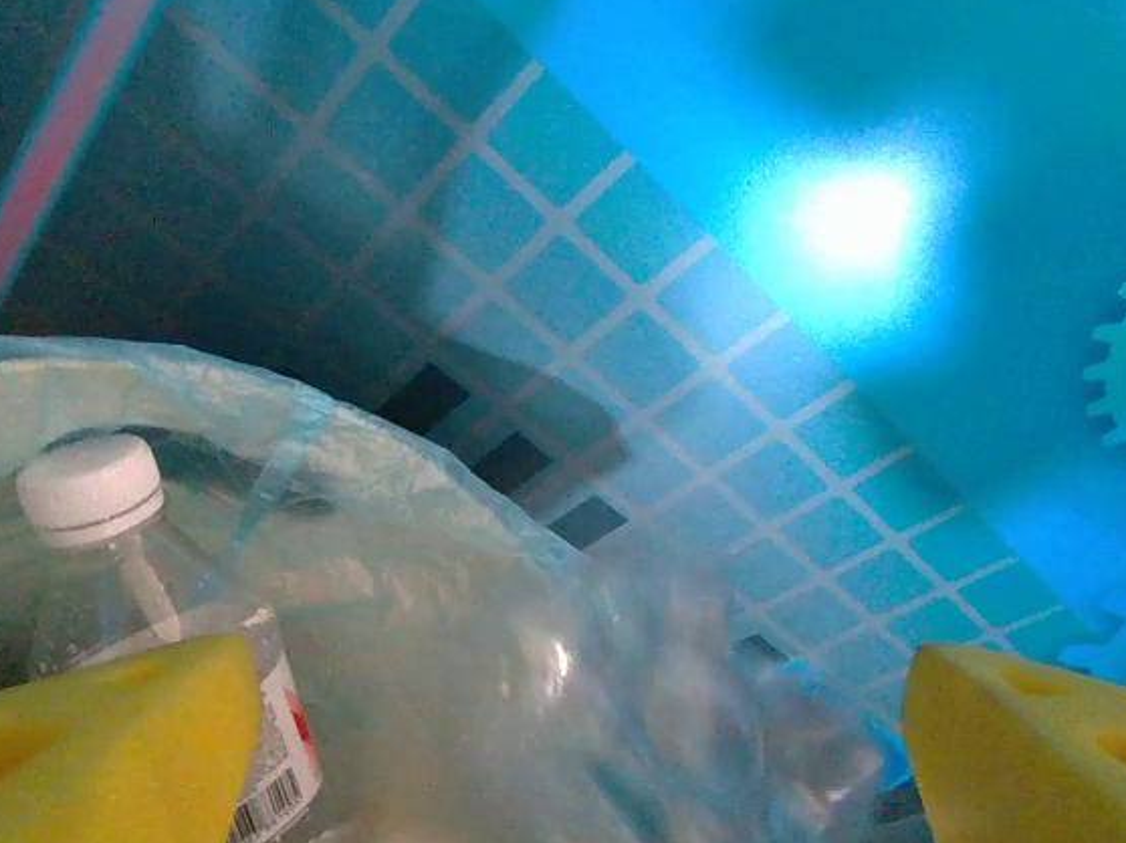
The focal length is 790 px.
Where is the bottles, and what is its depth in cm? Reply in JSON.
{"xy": [146, 597], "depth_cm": 19.1}
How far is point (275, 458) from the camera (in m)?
0.230
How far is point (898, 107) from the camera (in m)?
0.219
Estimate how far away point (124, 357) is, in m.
0.190
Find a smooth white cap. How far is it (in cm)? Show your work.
Location: (91, 489)
Edges: (72, 443), (110, 538)
Span in the image = √((110 − 72)² + (538 − 443)²) = 102 px
Real span ≈ 2.6 cm
Depth = focal length × real span / span in the image = 790 × 2.6 / 102 = 20.1 cm
